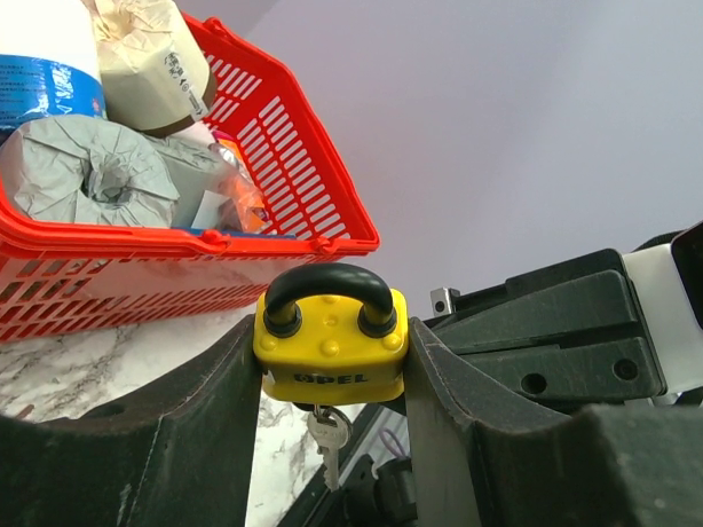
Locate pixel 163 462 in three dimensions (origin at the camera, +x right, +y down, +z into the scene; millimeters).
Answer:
(-28, 29, 65)

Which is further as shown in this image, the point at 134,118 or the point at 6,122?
the point at 134,118

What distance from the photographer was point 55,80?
317 mm

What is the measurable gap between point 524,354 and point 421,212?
2.121ft

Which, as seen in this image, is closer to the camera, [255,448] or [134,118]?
[134,118]

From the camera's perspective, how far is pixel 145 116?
1.514 feet

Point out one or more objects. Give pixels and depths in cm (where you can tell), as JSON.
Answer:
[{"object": "spare silver key", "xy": [328, 438]}, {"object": "yellow padlock", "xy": [331, 344], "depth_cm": 12.1}]

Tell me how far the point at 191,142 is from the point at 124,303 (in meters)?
0.21

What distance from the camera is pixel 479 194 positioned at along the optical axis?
0.76 m

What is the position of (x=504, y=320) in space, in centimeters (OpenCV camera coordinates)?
(6.1, 2.3, 17.9)

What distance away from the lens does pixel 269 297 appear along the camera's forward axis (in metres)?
0.11

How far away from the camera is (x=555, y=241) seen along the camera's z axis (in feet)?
2.38

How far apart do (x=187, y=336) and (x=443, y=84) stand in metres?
0.56

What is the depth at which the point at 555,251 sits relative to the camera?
729mm

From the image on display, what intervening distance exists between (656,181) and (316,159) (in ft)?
1.65

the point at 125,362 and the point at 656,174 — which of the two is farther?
the point at 656,174

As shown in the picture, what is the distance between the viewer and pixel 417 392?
106 mm

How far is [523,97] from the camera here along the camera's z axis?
0.70 metres
